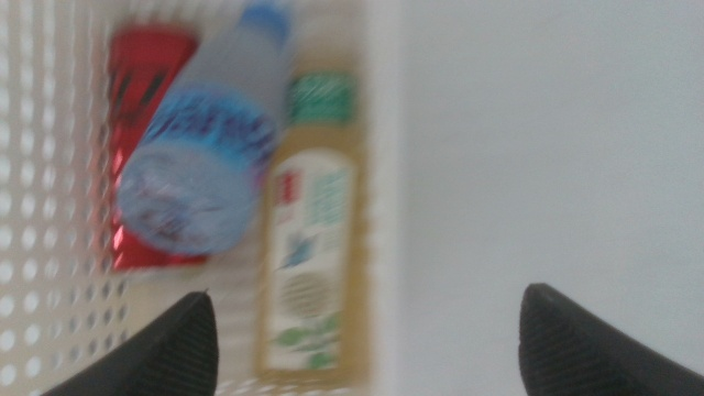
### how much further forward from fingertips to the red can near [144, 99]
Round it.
8 inches more.

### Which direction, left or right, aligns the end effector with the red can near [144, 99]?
Left, no doubt.

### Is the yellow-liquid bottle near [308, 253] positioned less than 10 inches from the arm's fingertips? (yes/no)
Yes

